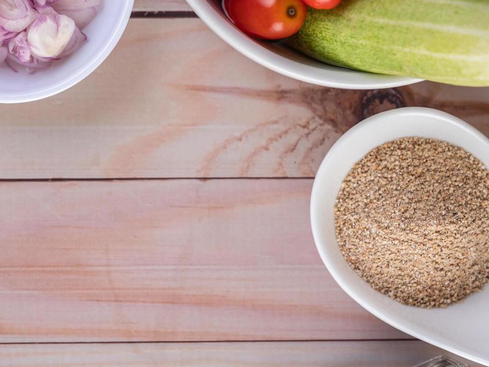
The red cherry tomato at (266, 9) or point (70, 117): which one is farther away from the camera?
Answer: point (70, 117)
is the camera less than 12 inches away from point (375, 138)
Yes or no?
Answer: No
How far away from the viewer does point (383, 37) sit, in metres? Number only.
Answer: 0.371
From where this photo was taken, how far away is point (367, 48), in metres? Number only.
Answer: 0.377
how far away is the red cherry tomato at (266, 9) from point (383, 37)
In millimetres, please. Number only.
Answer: 46
